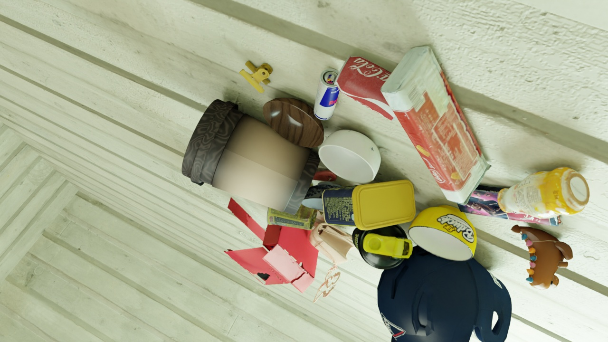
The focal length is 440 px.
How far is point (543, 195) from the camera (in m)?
0.551
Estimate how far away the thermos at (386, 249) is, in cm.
90.4
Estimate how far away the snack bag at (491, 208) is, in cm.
68.0
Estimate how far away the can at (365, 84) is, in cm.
57.4
